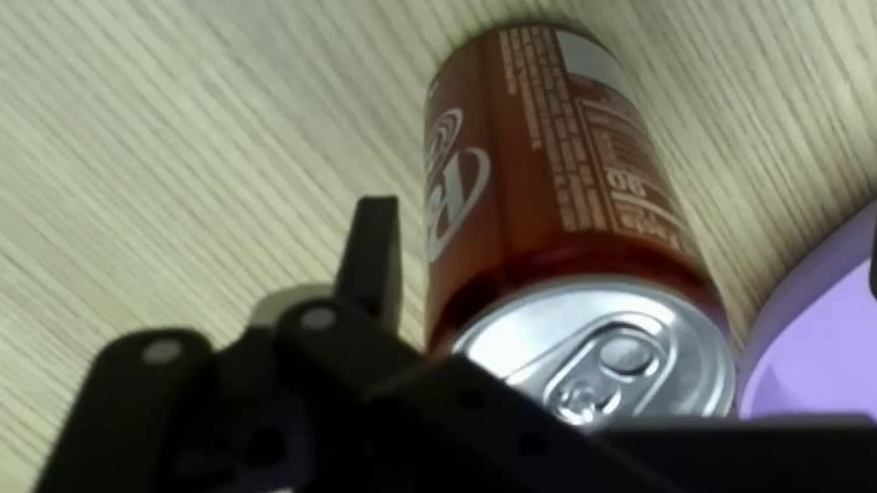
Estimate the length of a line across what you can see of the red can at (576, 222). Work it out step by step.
True span ≈ 5.2 cm
Endpoints: (425, 224), (684, 221)
Apparent span = √((684 − 425)² + (224 − 221)²) = 259 px
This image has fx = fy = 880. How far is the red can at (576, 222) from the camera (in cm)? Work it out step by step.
Depth = focal length × true span ÷ apparent span = 880 × 5.2 ÷ 259 = 17.7 cm
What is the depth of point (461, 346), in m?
0.15
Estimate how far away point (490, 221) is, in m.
0.16
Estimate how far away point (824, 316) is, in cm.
29.0
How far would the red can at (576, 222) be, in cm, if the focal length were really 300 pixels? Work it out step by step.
Depth = focal length × true span ÷ apparent span = 300 × 5.2 ÷ 259 = 6.0 cm
